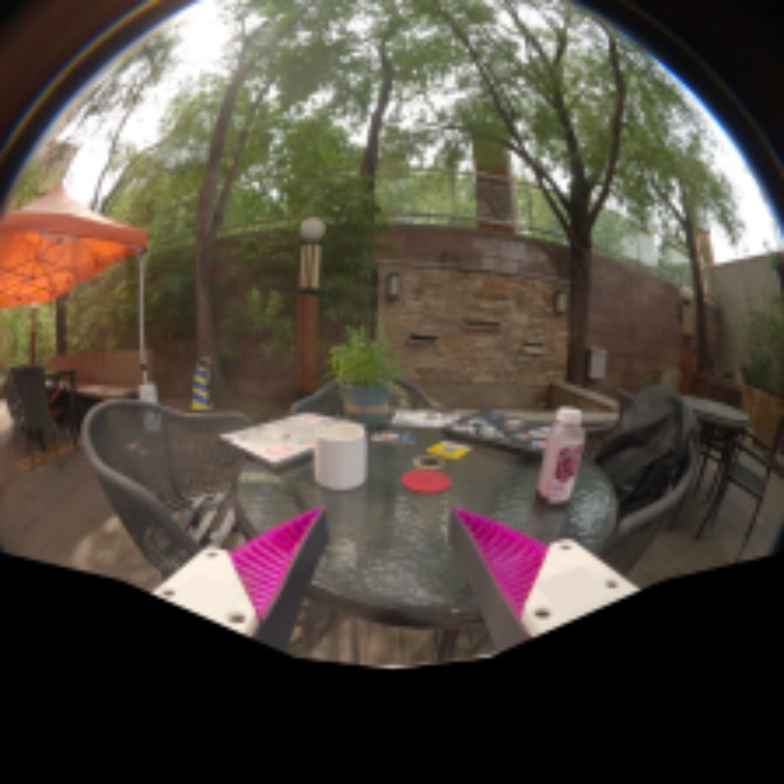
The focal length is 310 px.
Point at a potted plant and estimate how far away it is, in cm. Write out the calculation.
Position in the image: (365, 369)
Edge pixels: (340, 384), (397, 367)
Size in pixels = √((397 - 340)² + (384 - 367)²) = 59 px
Physical size ≈ 16.8 cm
Distance from the camera = focal length × physical size / size in pixels = 310 × 16.8 / 59 = 88.3 cm
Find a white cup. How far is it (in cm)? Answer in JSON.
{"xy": [341, 446], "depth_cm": 48.5}
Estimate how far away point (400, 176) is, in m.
2.96
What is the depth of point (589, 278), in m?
3.21
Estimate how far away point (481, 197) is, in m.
3.08
